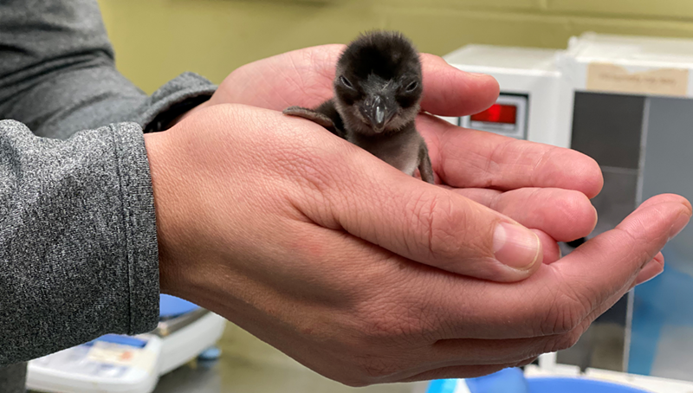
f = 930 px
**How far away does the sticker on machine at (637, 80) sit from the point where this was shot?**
I'd estimate 31.1 inches.

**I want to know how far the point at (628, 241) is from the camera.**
It's 22.4 inches away.

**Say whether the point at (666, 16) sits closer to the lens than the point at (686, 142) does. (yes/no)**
no

